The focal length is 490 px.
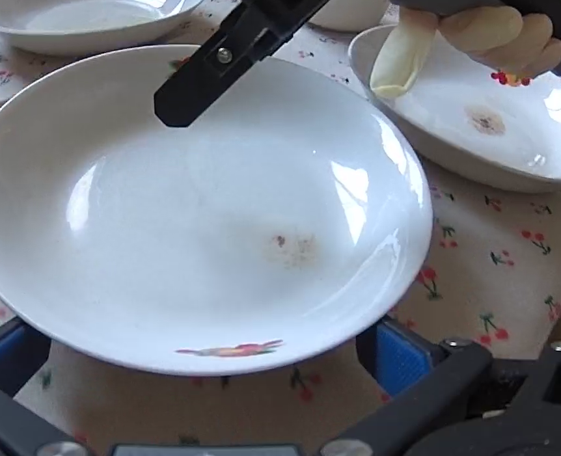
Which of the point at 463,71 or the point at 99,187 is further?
the point at 463,71

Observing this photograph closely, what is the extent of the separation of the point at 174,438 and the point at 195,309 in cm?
4.2

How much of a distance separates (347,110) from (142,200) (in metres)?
0.085

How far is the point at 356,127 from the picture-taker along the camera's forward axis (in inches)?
7.09

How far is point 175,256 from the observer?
161 millimetres

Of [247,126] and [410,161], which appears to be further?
[247,126]

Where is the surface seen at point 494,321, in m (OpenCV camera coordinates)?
(0.090, 0.039, 0.185)

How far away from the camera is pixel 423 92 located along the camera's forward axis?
0.305m

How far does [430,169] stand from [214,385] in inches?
6.47

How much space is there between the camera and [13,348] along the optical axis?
10.4 centimetres

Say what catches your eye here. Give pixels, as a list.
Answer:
- white deep plate (146,215)

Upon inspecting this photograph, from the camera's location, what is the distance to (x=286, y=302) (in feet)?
0.526

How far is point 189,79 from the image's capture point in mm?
149

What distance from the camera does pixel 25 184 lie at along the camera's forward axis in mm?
153

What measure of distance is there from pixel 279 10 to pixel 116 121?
0.090 meters

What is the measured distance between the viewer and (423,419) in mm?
74

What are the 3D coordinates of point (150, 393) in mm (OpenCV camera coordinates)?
(-41, 54, 147)

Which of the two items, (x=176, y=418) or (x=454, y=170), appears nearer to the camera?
(x=176, y=418)
